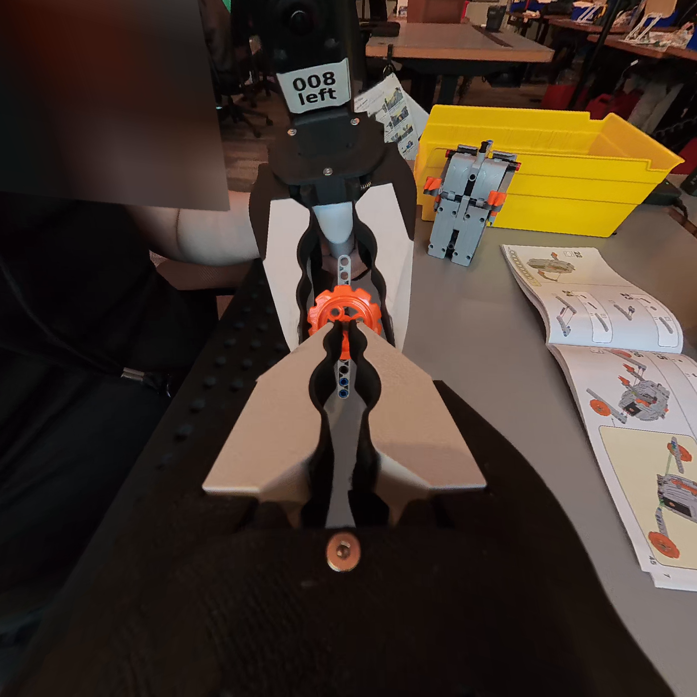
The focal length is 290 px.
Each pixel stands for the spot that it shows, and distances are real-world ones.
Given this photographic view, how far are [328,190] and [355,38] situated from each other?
6.085 feet

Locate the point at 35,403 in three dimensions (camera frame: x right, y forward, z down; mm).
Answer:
(-205, 191, 36)

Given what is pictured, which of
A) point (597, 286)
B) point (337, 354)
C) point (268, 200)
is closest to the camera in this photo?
point (337, 354)

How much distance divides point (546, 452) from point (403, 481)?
0.21 m

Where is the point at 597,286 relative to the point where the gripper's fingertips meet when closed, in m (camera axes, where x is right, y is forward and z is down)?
(0.281, 0.175, -0.056)

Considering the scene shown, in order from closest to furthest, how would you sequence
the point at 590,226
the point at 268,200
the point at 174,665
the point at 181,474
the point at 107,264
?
the point at 174,665, the point at 181,474, the point at 268,200, the point at 107,264, the point at 590,226

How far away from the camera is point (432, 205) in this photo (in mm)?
422

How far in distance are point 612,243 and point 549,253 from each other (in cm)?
10.7

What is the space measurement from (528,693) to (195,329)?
12.96 inches

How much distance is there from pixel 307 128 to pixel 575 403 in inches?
11.62

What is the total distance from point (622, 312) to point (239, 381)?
1.221ft

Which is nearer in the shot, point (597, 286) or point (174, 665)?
point (174, 665)

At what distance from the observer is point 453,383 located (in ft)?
0.86

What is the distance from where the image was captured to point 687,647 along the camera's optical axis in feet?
0.51

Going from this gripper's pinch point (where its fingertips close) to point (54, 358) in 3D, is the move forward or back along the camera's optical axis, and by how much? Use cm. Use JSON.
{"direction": "forward", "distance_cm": 4.0}

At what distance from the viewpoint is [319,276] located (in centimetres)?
32.1

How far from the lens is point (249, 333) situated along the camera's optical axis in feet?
0.89

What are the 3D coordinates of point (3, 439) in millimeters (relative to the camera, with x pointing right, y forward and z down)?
(-212, 180, 56)

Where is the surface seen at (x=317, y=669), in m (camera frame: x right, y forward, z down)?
(-0.004, 0.039, 0.042)

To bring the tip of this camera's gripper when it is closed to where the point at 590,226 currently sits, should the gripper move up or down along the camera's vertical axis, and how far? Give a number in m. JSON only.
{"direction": "up", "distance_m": 0.157}

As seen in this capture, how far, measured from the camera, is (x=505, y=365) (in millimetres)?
275

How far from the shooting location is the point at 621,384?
0.25 meters

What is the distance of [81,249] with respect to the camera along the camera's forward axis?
226 mm

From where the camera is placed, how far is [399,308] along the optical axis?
0.15 meters

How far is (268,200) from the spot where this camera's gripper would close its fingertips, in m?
0.09

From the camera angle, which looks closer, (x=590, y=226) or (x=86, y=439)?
(x=86, y=439)

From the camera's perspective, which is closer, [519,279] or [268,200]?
[268,200]
